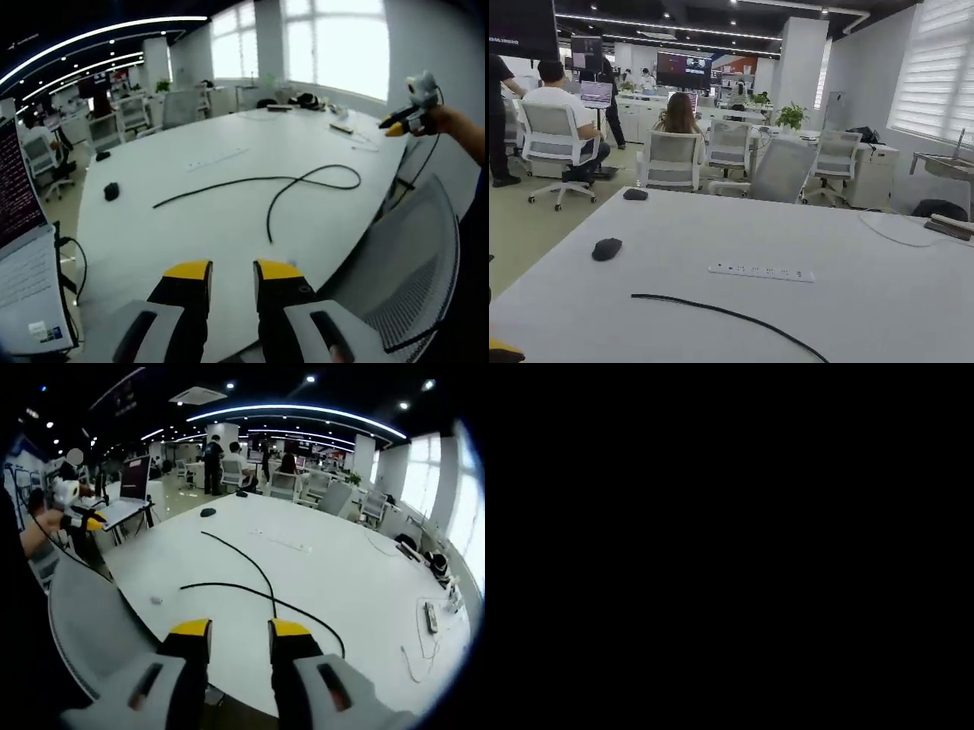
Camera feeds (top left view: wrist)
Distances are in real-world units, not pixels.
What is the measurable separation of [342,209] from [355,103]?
210.5cm

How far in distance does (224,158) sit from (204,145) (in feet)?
0.60

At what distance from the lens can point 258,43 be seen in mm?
2491

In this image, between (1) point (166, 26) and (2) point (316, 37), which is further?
(1) point (166, 26)

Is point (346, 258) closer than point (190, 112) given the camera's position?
Yes

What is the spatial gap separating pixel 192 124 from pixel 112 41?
447.7cm

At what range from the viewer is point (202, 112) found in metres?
3.38

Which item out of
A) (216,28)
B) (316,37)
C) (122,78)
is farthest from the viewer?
(122,78)

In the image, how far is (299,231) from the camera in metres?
0.43

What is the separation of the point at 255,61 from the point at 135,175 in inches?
121.51

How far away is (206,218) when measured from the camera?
469mm

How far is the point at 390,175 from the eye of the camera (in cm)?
62.1

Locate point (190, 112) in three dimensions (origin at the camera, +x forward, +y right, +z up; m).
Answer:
(1.481, -0.448, 0.592)

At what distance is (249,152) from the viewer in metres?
0.79

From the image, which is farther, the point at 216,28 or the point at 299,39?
the point at 216,28

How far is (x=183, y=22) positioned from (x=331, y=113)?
14.363ft

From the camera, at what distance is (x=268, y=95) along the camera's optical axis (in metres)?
1.73

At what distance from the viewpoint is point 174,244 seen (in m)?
0.40

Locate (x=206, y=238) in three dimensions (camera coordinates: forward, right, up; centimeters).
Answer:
(41.5, -8.3, -13.5)

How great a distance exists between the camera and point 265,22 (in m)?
2.17

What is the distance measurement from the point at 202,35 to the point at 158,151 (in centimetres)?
424.0

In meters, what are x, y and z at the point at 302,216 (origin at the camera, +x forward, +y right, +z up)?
(0.466, 0.159, -0.093)

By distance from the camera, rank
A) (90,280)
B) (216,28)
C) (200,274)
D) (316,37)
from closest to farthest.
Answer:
(200,274) < (90,280) < (316,37) < (216,28)
